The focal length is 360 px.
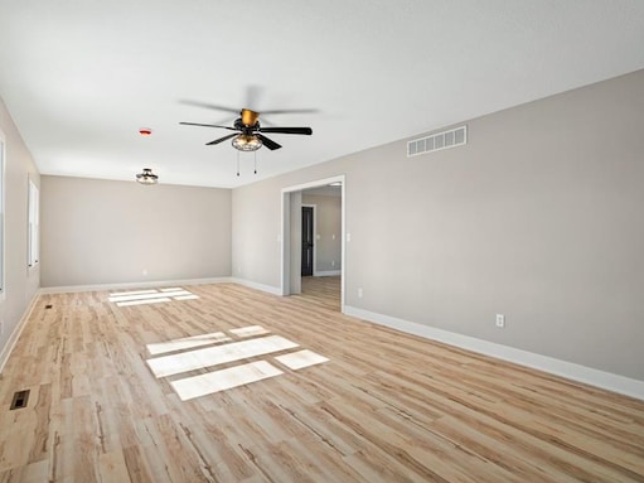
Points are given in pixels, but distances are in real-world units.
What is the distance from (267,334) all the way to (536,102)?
3.88 meters

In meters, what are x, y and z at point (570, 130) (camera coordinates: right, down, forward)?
(2.22, -1.00, 3.35)

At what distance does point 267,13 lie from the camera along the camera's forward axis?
2.14 m

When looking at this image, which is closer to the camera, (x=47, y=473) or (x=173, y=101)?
(x=47, y=473)

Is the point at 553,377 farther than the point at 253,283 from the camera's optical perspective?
No

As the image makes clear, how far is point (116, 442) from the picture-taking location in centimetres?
209

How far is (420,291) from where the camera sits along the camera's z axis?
469 centimetres

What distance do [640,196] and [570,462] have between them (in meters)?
2.15

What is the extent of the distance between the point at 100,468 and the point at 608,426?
10.3 feet

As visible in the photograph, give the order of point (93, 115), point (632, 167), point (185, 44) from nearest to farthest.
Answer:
point (185, 44) → point (632, 167) → point (93, 115)

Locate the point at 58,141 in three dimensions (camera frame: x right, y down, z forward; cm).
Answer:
(-378, -143, 492)

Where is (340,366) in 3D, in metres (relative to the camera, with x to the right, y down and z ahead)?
(0.17, 1.20, 3.49)

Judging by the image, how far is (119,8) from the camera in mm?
2034

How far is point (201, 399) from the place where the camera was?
2.71 meters

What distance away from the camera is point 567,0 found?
2.12m

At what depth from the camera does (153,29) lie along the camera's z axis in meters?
2.26

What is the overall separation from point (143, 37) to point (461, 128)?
3359 mm

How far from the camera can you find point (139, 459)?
193 centimetres

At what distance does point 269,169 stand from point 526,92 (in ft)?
15.4

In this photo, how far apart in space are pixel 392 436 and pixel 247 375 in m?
1.46

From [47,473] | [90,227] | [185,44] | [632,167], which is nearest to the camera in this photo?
[47,473]

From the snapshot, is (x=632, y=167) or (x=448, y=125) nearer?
(x=632, y=167)

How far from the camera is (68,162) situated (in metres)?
6.24
